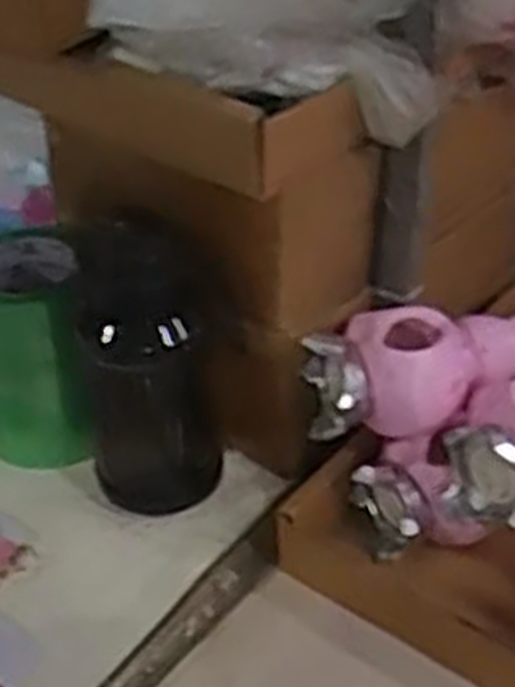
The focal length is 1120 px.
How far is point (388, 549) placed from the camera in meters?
0.81

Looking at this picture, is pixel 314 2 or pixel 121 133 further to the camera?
pixel 121 133

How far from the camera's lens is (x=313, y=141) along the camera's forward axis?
70.0 cm

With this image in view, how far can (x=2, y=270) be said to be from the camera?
0.88 m

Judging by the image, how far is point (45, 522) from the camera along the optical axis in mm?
840

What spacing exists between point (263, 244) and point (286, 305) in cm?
5.9

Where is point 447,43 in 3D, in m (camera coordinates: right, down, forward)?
(0.116, -0.186, 0.718)

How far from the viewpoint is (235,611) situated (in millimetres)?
776

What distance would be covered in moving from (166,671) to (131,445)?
0.17 meters

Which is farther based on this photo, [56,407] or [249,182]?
[56,407]

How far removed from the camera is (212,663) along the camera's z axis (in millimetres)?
738

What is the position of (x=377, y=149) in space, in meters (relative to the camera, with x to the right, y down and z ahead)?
(0.077, -0.127, 0.752)

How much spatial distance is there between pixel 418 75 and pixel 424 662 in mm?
380

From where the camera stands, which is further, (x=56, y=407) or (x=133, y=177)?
(x=56, y=407)

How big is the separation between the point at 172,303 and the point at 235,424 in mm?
138

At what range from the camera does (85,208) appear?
84.4 centimetres

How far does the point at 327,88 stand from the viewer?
27.56 inches

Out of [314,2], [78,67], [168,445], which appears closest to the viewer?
[314,2]

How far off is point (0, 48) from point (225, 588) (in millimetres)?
413

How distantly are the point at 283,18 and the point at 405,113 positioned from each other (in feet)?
0.35

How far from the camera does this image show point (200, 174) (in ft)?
2.35

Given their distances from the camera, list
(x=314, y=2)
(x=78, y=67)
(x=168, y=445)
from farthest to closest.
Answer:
(x=168, y=445), (x=78, y=67), (x=314, y=2)

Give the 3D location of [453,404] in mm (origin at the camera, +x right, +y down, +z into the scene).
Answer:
(130, 41, 768)
